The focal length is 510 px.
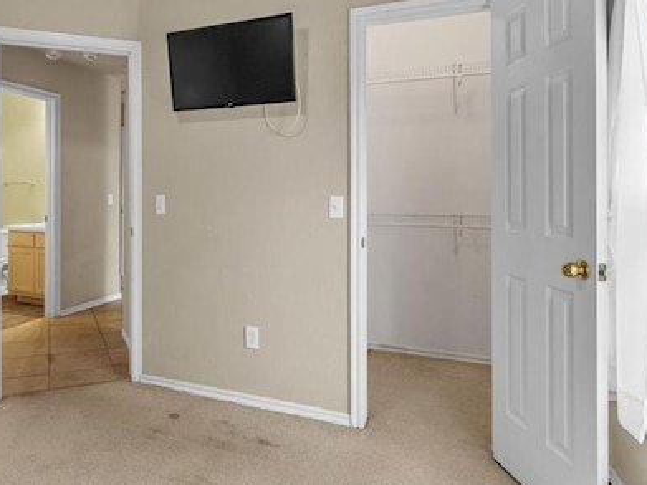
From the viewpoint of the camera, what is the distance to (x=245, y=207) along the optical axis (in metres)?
2.82

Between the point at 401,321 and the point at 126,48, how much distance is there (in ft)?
8.86

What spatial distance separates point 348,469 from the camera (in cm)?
229

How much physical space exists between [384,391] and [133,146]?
6.94ft

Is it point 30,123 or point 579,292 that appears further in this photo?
point 30,123

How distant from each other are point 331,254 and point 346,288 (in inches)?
7.6

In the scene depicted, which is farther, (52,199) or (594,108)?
(52,199)

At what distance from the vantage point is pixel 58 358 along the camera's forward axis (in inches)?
137

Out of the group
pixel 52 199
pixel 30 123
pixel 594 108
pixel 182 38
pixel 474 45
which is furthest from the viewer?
pixel 30 123

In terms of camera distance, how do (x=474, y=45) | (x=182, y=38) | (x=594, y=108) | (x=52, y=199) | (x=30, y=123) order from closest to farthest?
(x=594, y=108) → (x=182, y=38) → (x=474, y=45) → (x=52, y=199) → (x=30, y=123)

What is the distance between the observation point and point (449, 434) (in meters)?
2.69

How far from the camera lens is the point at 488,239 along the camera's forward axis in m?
3.76

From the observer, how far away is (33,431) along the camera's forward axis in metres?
2.40

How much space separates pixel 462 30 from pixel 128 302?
9.70ft

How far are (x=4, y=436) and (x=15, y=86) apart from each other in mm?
2854

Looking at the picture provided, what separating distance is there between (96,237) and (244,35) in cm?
332

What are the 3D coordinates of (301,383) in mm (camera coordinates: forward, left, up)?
(2799, 131, -746)

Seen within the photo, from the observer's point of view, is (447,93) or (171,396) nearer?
(171,396)

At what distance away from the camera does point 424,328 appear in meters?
3.92

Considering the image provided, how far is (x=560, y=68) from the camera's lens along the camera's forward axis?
6.25 feet

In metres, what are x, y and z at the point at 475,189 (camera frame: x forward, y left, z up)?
(3.77, -1.04, 0.38)

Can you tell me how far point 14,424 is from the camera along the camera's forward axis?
96.8 inches

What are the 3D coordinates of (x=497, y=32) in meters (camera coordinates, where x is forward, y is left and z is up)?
(2.28, -0.73, 0.91)
